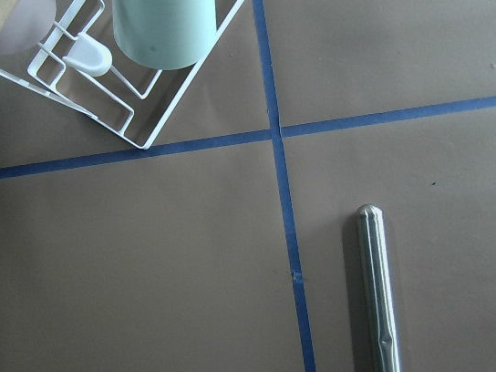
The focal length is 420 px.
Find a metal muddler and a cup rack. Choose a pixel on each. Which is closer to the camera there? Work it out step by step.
Metal muddler: pixel (381, 307), depth ≈ 37.2 cm
Cup rack: pixel (89, 56), depth ≈ 24.0 cm
Depths: 24.0 < 37.2
Closer: cup rack
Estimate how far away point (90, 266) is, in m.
0.396
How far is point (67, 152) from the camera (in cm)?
39.9
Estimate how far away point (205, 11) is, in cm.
28.1
